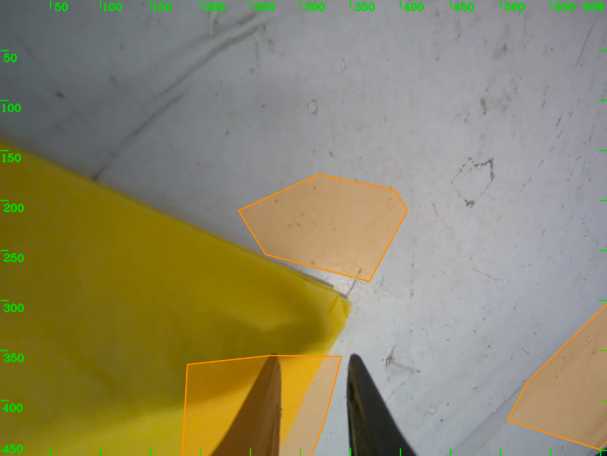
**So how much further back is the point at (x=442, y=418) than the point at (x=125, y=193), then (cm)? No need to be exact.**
7 cm

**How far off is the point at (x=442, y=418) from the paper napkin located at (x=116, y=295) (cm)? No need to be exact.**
18 cm

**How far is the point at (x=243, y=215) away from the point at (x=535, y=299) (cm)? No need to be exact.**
18 cm

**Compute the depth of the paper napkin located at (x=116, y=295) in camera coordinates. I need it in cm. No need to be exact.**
8 cm

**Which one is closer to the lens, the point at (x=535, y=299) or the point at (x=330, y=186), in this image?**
the point at (x=330, y=186)

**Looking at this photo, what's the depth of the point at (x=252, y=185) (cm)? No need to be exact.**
9 cm

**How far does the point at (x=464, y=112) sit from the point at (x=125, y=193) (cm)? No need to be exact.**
13 cm

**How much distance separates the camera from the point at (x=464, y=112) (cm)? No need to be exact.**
10 cm

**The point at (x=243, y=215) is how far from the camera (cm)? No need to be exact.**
9 cm

